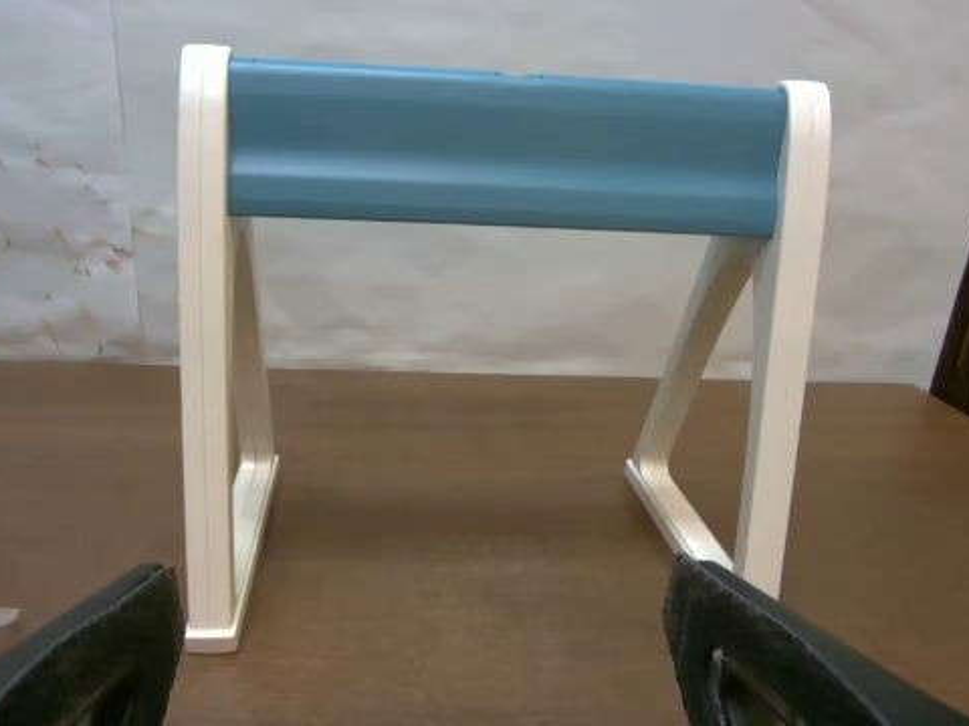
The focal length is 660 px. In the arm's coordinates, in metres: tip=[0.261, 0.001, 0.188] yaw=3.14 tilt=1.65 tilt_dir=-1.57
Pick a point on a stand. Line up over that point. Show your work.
Stand: at (503, 150)
Where the gripper would land: below the picture
Error right in the picture ≈ 0.030 m
Error up in the picture ≈ 0.244 m
Picture right, in the arm's axes = (cos(yaw), sin(yaw)) = (cos(3.14), sin(3.14)) = (-1.000, 0.002)
Picture up, in the arm's axes = (-sin(yaw), cos(yaw)) = (-0.002, -1.000)
Move = error right × picture right + error up × picture up = 0.030 × (-1.000, 0.002) + 0.244 × (-0.002, -1.000) = (-0.030, -0.244) m
Target = tip + move = (0.261, 0.001) + (-0.030, -0.244) = (0.231, -0.243) m
Length of the move = √((-0.030)² + (-0.244)²) = 0.246 m
Lined up before the move (within 0.02 m)? 0.246 ≥ 0.02, so no
